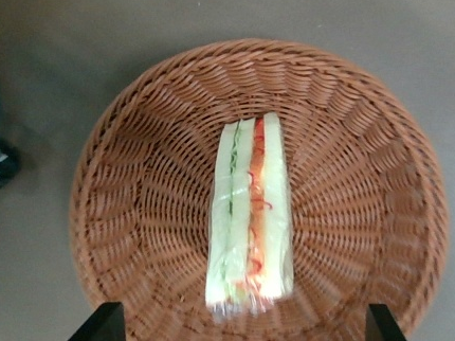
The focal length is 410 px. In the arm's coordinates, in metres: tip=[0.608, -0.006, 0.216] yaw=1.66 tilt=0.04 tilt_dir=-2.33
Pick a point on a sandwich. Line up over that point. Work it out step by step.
Sandwich: at (247, 219)
Where the gripper would land: (264, 233)
Offset right in the image ≈ -0.013 m
Offset up in the image ≈ 0.007 m
Image right, in the arm's axes = (cos(yaw), sin(yaw)) = (cos(1.66), sin(1.66)) = (-0.089, 0.996)
Image up, in the arm's axes = (-sin(yaw), cos(yaw)) = (-0.996, -0.089)
Move = offset right · image right + offset up · image up = -0.013 · (-0.089, 0.996) + 0.007 · (-0.996, -0.089) = (-0.006, -0.014) m
New position = tip + move = (0.608, -0.006) + (-0.006, -0.014) = (0.602, -0.020) m
Distance to move = √((-0.006)² + (-0.014)²) = 0.015 m
Lined up already (within 0.02 m)? 0.015 < 0.02, so yes
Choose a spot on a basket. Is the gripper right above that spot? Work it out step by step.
Basket: at (361, 194)
Where the gripper would land: (264, 233)
Offset right in the image ≈ 0.078 m
Offset up in the image ≈ 0.012 m
Image right, in the arm's axes = (cos(yaw), sin(yaw)) = (cos(1.66), sin(1.66)) = (-0.089, 0.996)
Image up, in the arm's axes = (-sin(yaw), cos(yaw)) = (-0.996, -0.089)
Move = offset right · image right + offset up · image up = 0.078 · (-0.089, 0.996) + 0.012 · (-0.996, -0.089) = (-0.019, 0.077) m
New position = tip + move = (0.608, -0.006) + (-0.019, 0.077) = (0.589, 0.071) m
Distance to move = √((-0.019)² + 0.077²) = 0.079 m
Lined up (within 0.02 m)? 0.079 ≥ 0.02, so no
